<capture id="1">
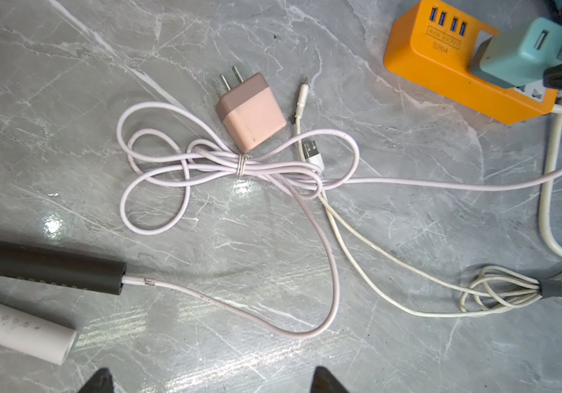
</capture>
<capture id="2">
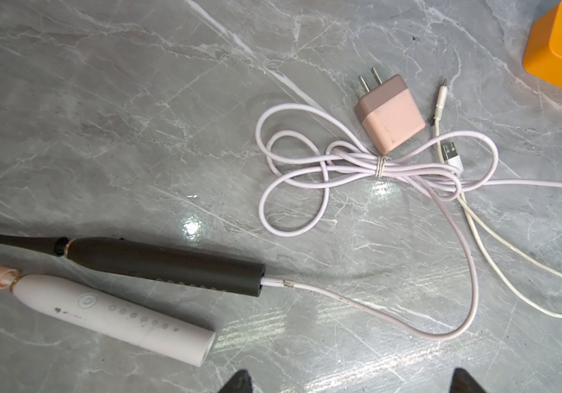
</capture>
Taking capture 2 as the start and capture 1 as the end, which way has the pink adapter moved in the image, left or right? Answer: left
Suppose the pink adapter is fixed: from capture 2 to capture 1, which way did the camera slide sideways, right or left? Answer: right
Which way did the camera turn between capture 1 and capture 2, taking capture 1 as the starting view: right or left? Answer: left
